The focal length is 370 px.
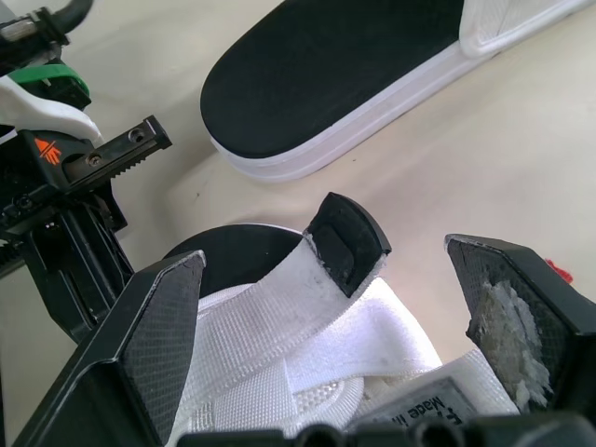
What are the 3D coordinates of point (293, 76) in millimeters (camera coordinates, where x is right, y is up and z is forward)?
(-2, 68, 166)

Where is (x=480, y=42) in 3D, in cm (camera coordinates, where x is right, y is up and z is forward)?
(7.2, 7.2, 14.0)

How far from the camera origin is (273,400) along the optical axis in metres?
0.108

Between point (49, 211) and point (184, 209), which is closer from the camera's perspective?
point (49, 211)

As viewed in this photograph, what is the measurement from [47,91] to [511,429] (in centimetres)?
19.9

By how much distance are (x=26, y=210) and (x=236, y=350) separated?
0.093 meters

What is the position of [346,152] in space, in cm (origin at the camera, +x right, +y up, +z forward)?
(2.2, 3.3, 16.4)

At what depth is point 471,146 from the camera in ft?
0.528

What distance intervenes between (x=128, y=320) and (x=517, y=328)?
0.242ft

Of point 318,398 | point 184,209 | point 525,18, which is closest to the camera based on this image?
point 318,398

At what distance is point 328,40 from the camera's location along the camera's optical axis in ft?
0.545

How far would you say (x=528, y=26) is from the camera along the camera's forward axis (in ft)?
0.489

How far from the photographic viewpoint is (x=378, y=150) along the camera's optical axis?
17.3 centimetres

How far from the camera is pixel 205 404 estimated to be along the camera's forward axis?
0.114 metres

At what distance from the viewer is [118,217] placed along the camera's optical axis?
18.2cm

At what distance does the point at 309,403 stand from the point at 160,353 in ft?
0.180

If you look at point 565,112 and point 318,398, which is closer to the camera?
point 318,398

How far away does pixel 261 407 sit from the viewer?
0.107m

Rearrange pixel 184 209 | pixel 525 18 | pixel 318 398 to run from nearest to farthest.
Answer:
pixel 318 398 < pixel 525 18 < pixel 184 209

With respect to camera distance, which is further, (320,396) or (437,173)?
(437,173)

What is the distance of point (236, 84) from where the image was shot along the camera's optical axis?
17.7 cm
